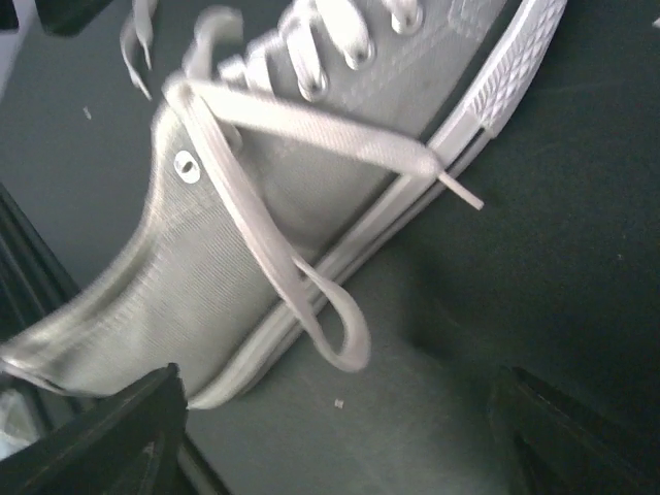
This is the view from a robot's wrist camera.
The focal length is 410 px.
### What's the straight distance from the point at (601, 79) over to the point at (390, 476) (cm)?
I'd say 14.8cm.

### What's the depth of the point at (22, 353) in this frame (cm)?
I'd estimate 13.6cm.

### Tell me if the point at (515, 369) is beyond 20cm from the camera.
no

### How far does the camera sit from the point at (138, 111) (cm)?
28.3cm from the camera.

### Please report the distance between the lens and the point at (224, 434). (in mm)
The camera is 184mm from the point at (224, 434).

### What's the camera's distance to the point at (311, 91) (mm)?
124mm from the camera.

